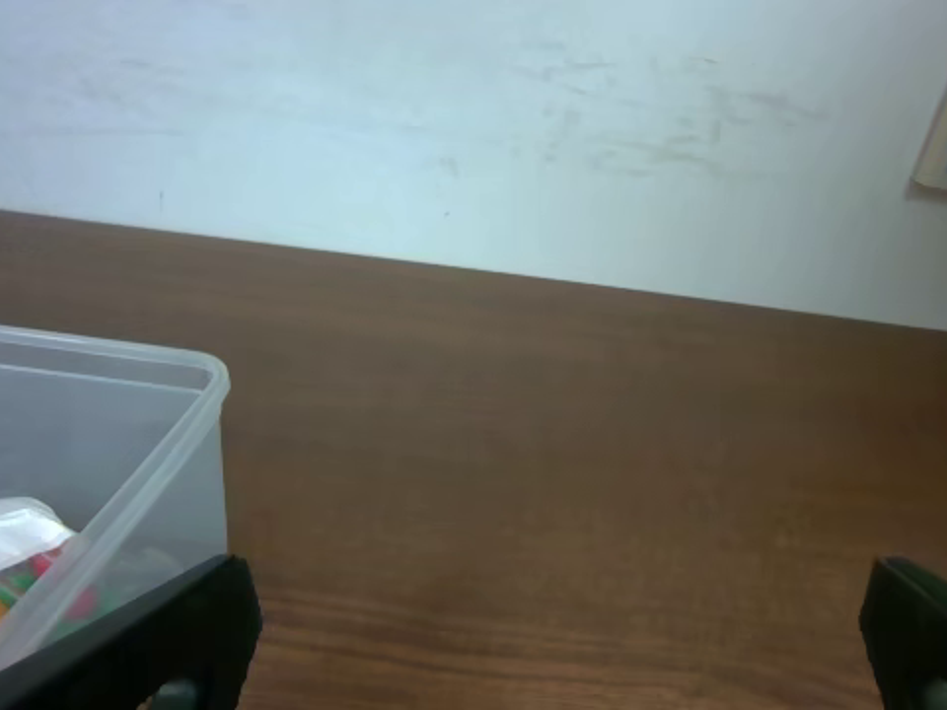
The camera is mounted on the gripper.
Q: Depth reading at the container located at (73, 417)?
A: 0.269 m
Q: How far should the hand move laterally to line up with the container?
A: left 0.206 m
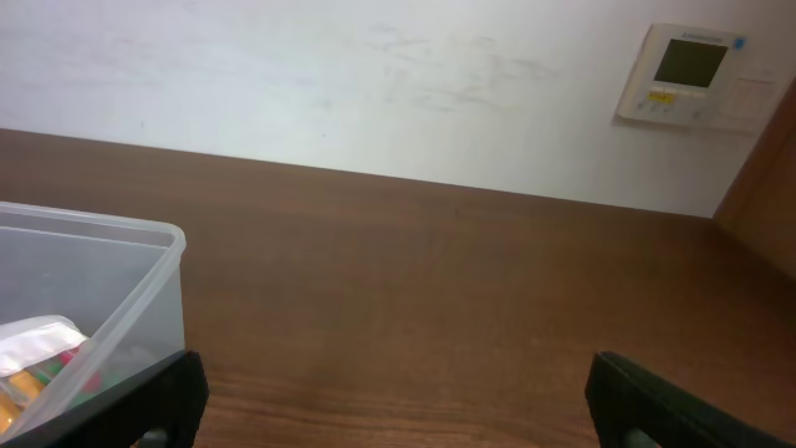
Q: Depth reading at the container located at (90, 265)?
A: 0.269 m
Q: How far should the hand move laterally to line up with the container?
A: left 0.206 m
